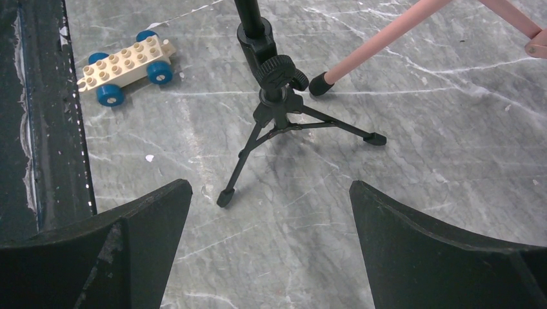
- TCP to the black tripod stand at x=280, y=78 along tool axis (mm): 47
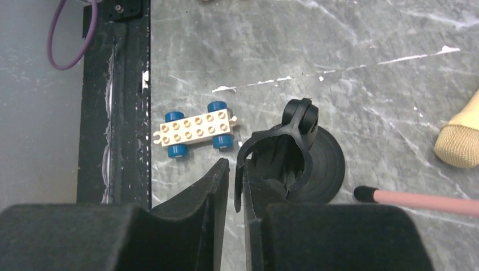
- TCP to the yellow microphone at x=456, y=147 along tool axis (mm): 72
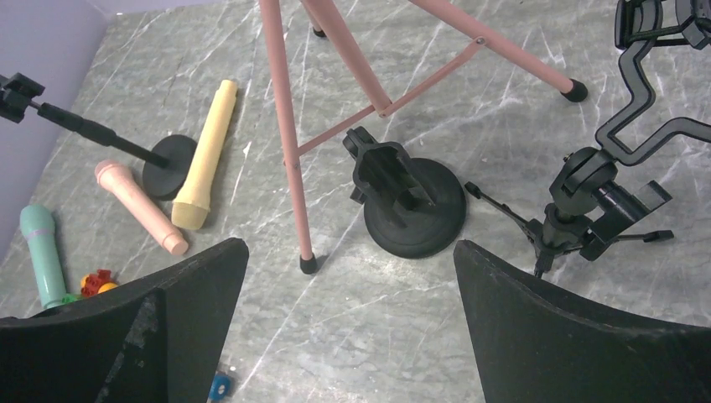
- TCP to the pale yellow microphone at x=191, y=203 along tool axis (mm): 230
